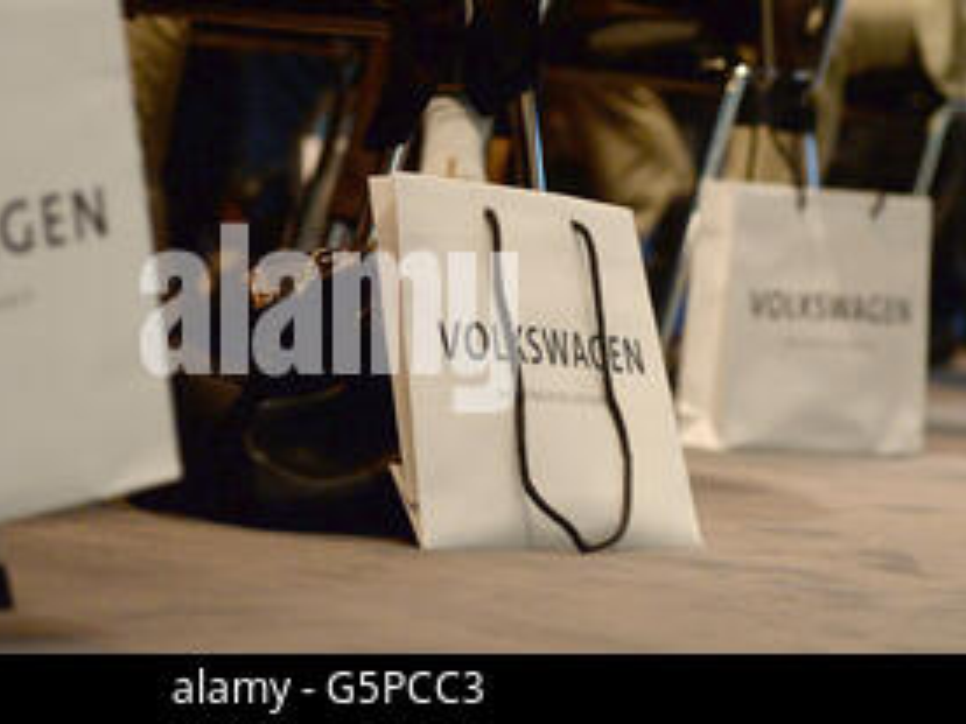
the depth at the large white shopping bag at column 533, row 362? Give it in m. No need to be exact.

3.0

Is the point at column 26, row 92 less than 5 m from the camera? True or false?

true

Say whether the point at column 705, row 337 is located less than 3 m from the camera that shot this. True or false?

false

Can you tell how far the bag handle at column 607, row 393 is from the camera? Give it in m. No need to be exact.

3.0

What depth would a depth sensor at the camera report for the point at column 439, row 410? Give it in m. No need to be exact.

2.9

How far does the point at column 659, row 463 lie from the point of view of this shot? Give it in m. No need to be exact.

3.1

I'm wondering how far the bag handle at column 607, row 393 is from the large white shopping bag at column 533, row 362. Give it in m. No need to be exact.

0.1

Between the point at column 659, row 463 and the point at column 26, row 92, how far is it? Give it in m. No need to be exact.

0.9

